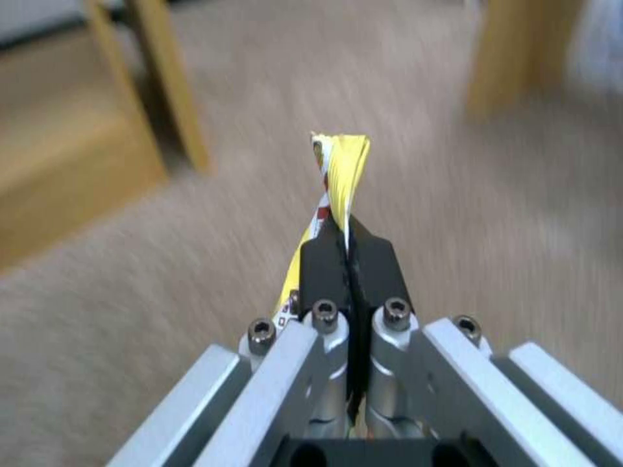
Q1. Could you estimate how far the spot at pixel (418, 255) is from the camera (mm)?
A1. 434 mm or so.

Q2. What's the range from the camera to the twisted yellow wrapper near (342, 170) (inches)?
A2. About 5.1 in from the camera.

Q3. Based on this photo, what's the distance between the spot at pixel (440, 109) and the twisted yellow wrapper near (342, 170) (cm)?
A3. Straight line: 56.4 cm.

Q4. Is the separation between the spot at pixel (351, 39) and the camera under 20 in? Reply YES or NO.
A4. NO

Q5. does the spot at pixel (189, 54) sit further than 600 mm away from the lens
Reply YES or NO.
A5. YES

